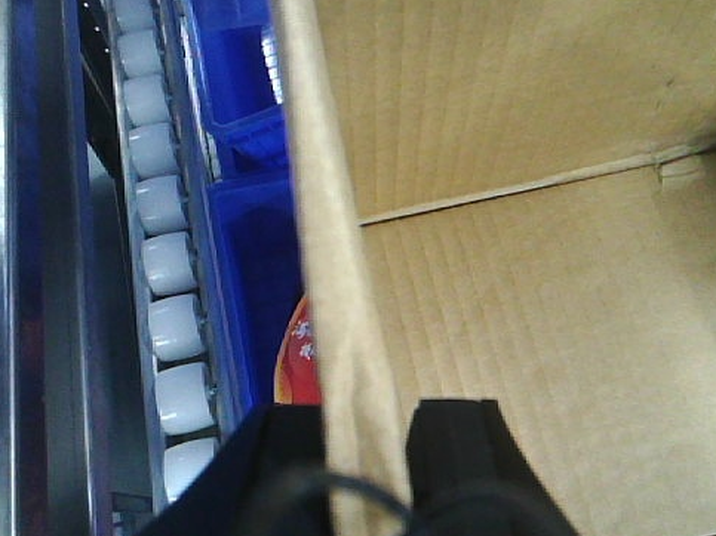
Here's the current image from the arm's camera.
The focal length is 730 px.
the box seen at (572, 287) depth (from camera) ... 31.3 centimeters
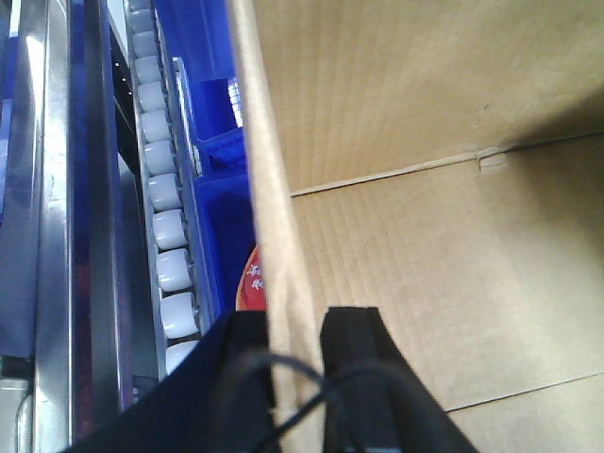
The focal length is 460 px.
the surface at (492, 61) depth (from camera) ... 24.2 centimeters
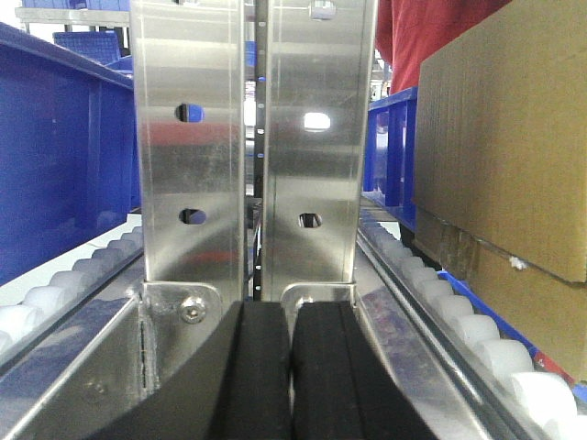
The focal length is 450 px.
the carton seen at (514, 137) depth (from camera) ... 28.1 centimeters
